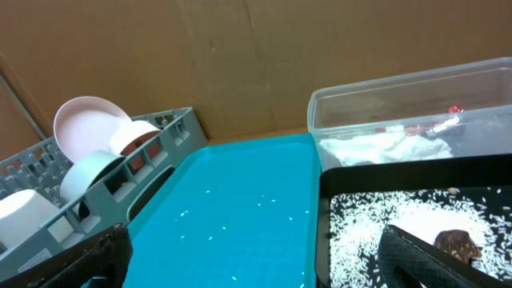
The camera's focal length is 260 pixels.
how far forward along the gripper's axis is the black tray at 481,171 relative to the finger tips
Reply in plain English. Along where the gripper points, the separation between its tips and the black tray at 481,171 is 0.200 m.
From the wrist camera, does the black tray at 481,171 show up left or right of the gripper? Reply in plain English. The black tray at 481,171 lies to the gripper's right.
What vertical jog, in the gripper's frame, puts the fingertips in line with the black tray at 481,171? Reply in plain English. The up/down move of the end effector in its own frame that lines it up with the black tray at 481,171 is 0.090 m down.
